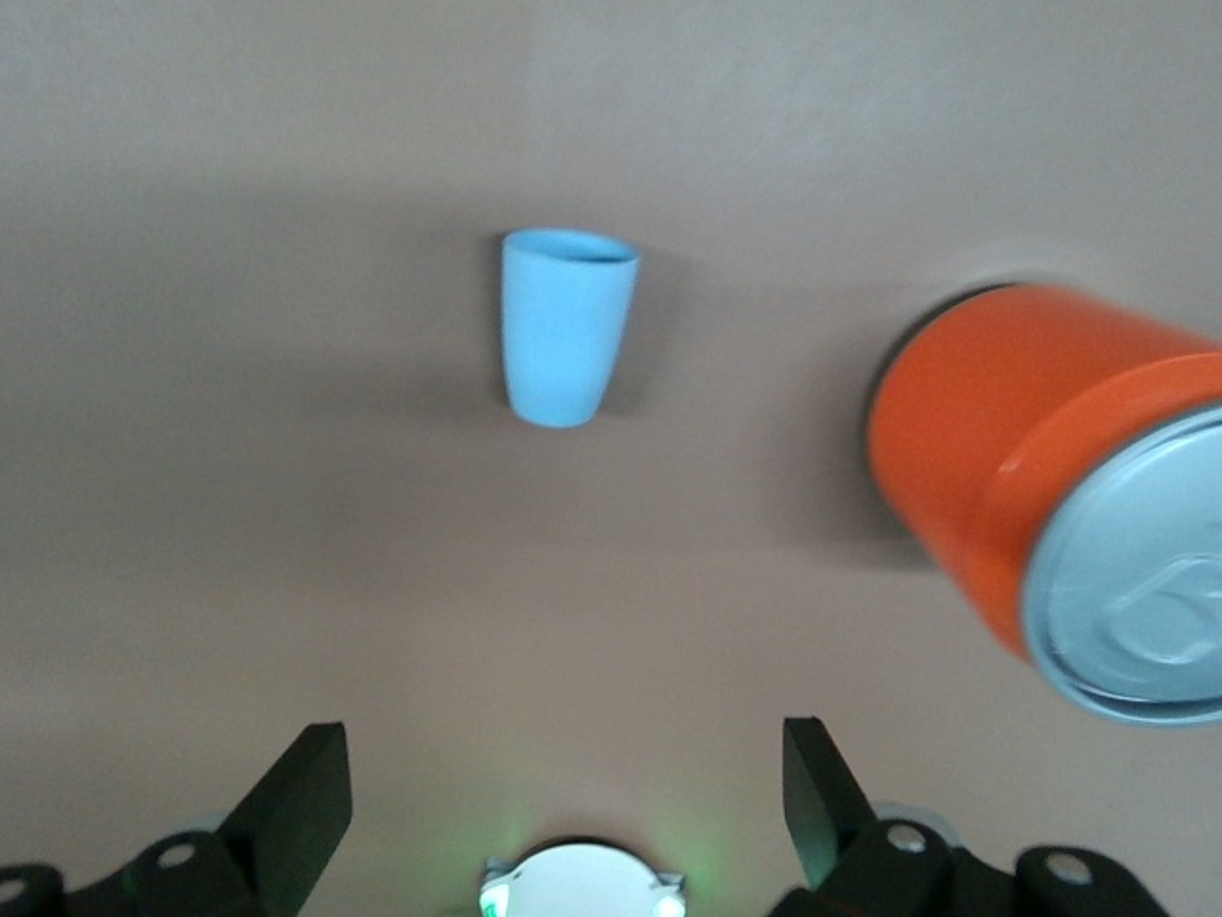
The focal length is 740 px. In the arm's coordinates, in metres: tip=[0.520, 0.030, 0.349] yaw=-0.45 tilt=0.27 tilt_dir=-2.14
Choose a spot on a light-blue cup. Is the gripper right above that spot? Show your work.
Light-blue cup: at (569, 277)
Going straight down, the gripper lands at: (608, 370)
Error right in the picture ≈ -0.019 m
Error up in the picture ≈ 0.058 m
Picture right, in the arm's axes = (cos(yaw), sin(yaw)) = (cos(-0.45), sin(-0.45)) = (0.900, -0.435)
Picture up, in the arm's axes = (-sin(yaw), cos(yaw)) = (0.435, 0.900)
Move = error right * picture right + error up * picture up = -0.019 * (0.900, -0.435) + 0.058 * (0.435, 0.900) = (0.008, 0.060) m
New position = tip + move = (0.520, 0.030) + (0.008, 0.060) = (0.528, 0.090) m
Length of the move = sqrt(0.008^2 + 0.060^2) = 0.061 m
Lined up (within 0.02 m)? 0.061 >= 0.02, so no
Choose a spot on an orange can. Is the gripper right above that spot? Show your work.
Orange can: at (1045, 430)
Going straight down, the gripper lands at: (608, 370)
Error right in the picture ≈ 0.200 m
Error up in the picture ≈ 0.003 m
Picture right, in the arm's axes = (cos(yaw), sin(yaw)) = (cos(-0.45), sin(-0.45)) = (0.900, -0.435)
Picture up, in the arm's axes = (-sin(yaw), cos(yaw)) = (0.435, 0.900)
Move = error right * picture right + error up * picture up = 0.200 * (0.900, -0.435) + 0.003 * (0.435, 0.900) = (0.181, -0.084) m
New position = tip + move = (0.520, 0.030) + (0.181, -0.084) = (0.701, -0.054) m
Length of the move = sqrt(0.181^2 + (-0.084)^2) = 0.200 m
Lined up (within 0.02 m)? 0.200 >= 0.02, so no
